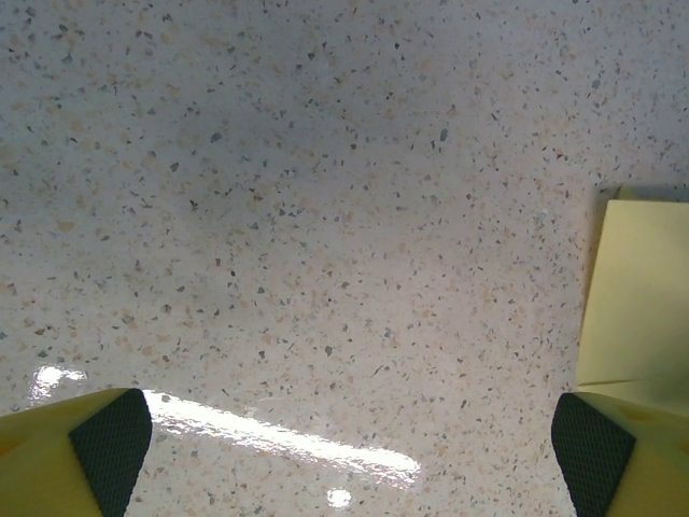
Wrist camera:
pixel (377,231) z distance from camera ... 17.9 cm
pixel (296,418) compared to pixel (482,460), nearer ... pixel (296,418)
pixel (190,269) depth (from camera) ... 16.1 cm
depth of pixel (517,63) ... 18.8 cm
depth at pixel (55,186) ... 14.6 cm
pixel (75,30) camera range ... 14.3 cm
